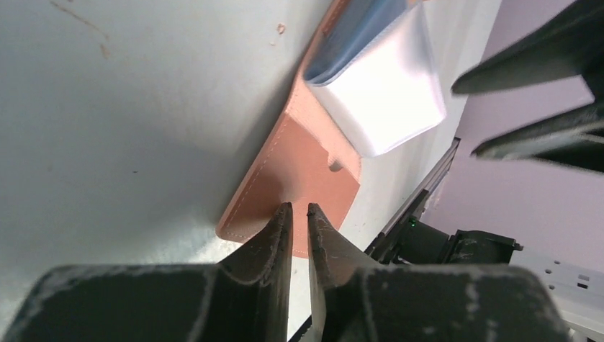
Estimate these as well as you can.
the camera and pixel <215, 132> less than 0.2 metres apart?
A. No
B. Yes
B. Yes
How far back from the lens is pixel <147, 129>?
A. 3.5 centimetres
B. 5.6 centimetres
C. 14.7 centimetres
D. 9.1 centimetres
D. 9.1 centimetres
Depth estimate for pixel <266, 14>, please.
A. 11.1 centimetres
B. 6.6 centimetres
A. 11.1 centimetres
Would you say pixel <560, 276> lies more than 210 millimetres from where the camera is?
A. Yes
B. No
A. Yes
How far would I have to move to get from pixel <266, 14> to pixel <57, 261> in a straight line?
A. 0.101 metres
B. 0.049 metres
A. 0.101 metres
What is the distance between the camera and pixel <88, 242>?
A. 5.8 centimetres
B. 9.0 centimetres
B. 9.0 centimetres
